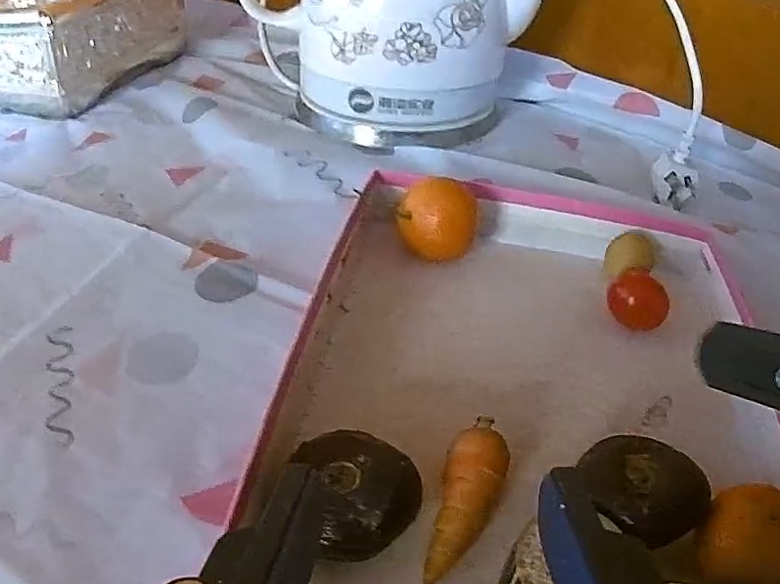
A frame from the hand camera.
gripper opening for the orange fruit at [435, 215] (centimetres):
3.9
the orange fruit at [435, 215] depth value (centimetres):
27.4
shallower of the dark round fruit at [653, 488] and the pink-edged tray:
dark round fruit
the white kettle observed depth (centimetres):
33.5
